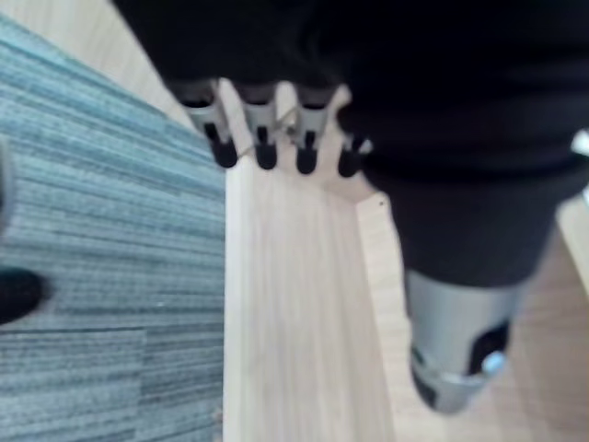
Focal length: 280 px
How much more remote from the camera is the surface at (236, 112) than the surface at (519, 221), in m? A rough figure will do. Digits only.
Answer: 0.40
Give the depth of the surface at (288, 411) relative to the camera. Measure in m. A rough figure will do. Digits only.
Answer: 0.43
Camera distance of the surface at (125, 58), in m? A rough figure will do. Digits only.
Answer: 0.38
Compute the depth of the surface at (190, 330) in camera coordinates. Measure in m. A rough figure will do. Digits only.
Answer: 0.43
